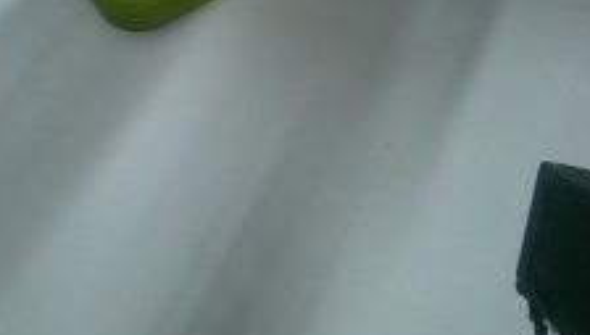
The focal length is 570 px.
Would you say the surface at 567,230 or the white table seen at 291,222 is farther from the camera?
the white table seen at 291,222
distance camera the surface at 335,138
about 19.7 cm
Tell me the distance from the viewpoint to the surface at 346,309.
about 17.6 cm
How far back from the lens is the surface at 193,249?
about 17.3 cm
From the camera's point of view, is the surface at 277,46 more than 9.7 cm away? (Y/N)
Y
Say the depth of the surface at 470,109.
about 21.2 cm
